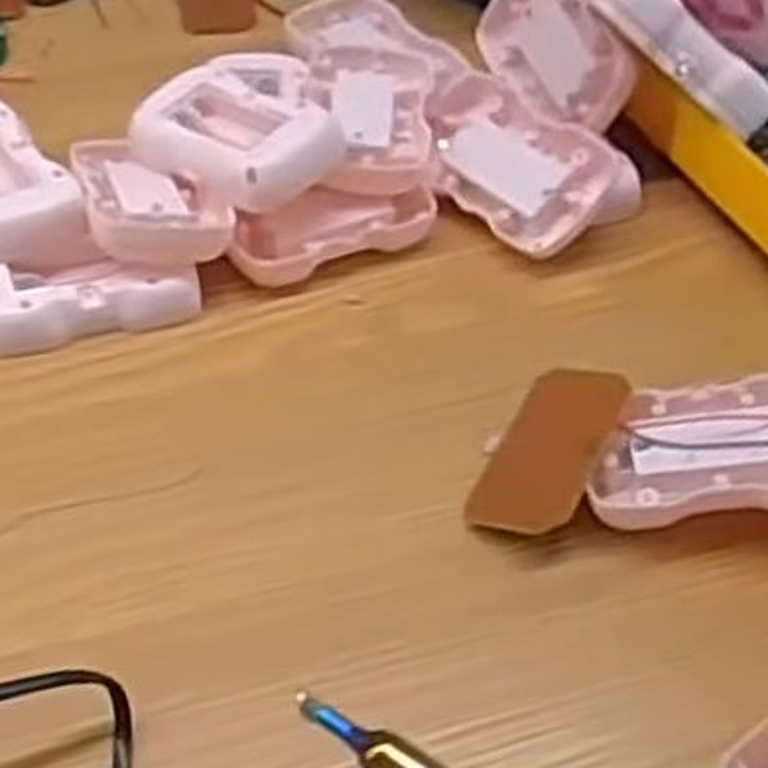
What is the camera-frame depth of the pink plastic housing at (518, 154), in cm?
53.2
